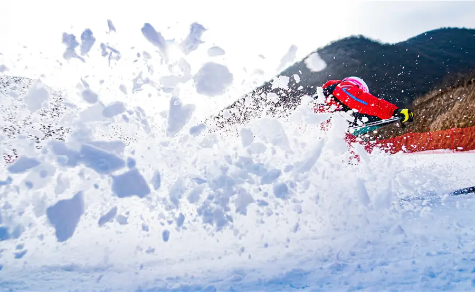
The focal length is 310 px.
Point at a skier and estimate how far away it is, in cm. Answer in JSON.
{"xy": [359, 104], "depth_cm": 302.2}
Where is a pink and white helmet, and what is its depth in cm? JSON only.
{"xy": [358, 83], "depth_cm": 301.4}
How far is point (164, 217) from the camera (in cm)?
238.7
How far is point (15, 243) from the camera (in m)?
2.29
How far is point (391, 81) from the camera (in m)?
2.96
